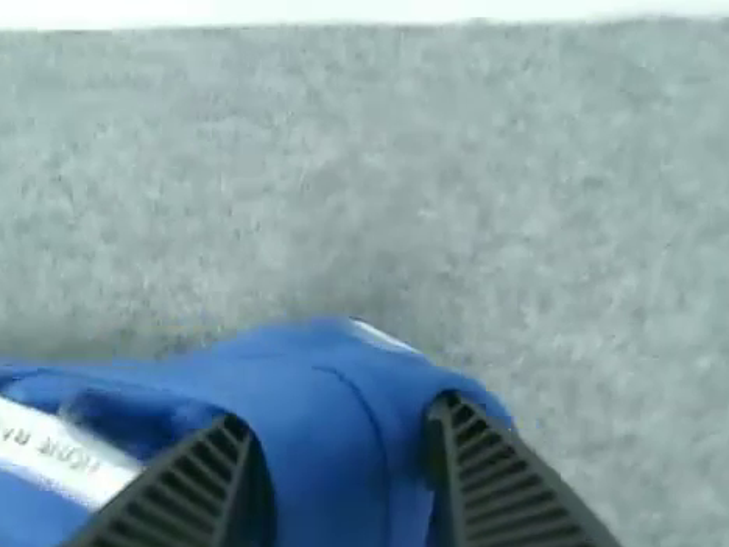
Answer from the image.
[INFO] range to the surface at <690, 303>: 29 centimetres
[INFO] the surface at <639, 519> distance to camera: 24 centimetres
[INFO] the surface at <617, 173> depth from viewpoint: 32 centimetres
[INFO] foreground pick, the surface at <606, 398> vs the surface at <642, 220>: the surface at <606, 398>
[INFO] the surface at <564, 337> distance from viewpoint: 27 centimetres
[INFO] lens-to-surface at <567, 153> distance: 32 centimetres
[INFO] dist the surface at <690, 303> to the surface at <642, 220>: 4 centimetres
